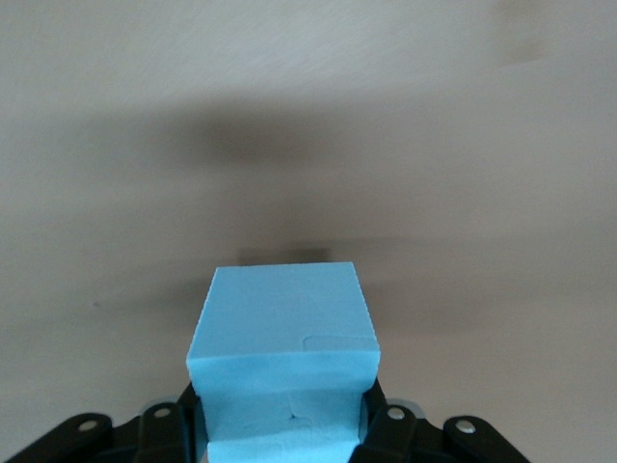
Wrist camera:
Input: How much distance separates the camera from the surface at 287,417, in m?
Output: 0.133
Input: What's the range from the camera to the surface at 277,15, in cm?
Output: 16.2
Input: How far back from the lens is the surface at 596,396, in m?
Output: 0.269
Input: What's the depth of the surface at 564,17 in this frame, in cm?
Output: 17.2
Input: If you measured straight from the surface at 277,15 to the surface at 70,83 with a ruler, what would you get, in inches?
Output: 3.8
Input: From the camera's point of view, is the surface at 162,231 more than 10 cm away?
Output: yes
